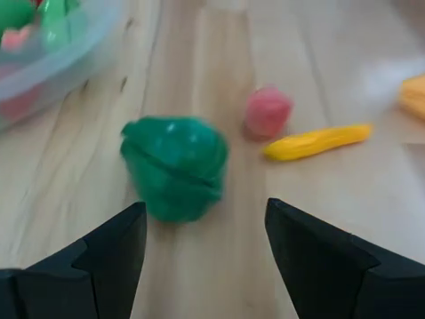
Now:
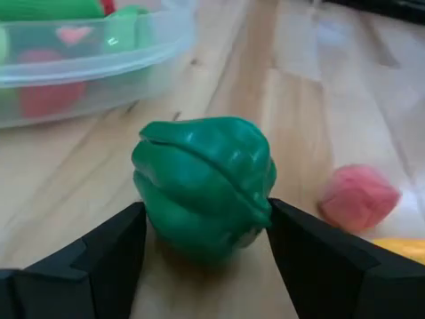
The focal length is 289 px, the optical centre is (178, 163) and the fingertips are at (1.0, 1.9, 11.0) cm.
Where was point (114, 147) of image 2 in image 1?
[81, 123]
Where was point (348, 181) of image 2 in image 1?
[255, 103]
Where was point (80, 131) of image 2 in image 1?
[51, 118]
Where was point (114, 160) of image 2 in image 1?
[83, 134]
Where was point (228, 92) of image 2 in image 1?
[164, 45]
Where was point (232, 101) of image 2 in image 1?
[169, 53]
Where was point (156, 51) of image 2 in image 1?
[90, 37]
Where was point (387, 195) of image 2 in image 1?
[283, 107]
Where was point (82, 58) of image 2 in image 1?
[33, 64]
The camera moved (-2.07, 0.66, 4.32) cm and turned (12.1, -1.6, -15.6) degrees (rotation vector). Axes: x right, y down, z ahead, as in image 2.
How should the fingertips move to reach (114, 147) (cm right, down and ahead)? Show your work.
Match in image 1: (81, 123)
Lens distortion: small
Without the rotation = (81, 123) rotated by (-12.1, 1.6, 15.6) degrees = (97, 161)
Shift in x = 97 − 114 = -17 px
Pixels from centre = 97 − 178 = -81 px
Depth = (focal length × move right − pixels from centre × move ahead) ÷ shift = (289 × (-2.07) − (-81) × 4.32) ÷ (-17) = (-598.23 − (-349.92)) ÷ (-17) = -248.31 ÷ (-17) = 14.6 cm
Right of the camera = (x − centre x) × depth ÷ focal length = (114 − 178) × 14.6 ÷ 289 = -3.2 cm
Down from the camera = (y − centre y) × depth ÷ focal length = (147 − 163) × 14.6 ÷ 289 = -0.8 cm
From the fingertips = (right, down, depth) − fingertips = (-3.2, -0.8, 14.6) − (1.0, 1.9, 11.0) = (-4.2, -2.7, 3.6) cm
Between the fingers? no
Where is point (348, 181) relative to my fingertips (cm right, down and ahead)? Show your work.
Match in image 1: (255, 103)
Lens distortion: small
Without the rotation = (255, 103) rotated by (-12.1, 1.6, 15.6) degrees = (268, 188)
Shift in x = 268 − 348 = -80 px
Pixels from centre = 268 − 178 = 90 px
Depth = (focal length × move right − pixels from centre × move ahead) ÷ shift = (289 × (-2.07) − 90 × 4.32) ÷ (-80) = (-598.23 − 388.8) ÷ (-80) = -987.03 ÷ (-80) = 12.3 cm
Right of the camera = (x − centre x) × depth ÷ focal length = (348 − 178) × 12.3 ÷ 289 = 7.2 cm
Down from the camera = (y − centre y) × depth ÷ focal length = (181 − 163) × 12.3 ÷ 289 = 0.8 cm
From the fingertips = (right, down, depth) − fingertips = (7.2, 0.8, 12.3) − (1.0, 1.9, 11.0) = (6.2, -1.1, 1.3) cm
Between the fingers? no
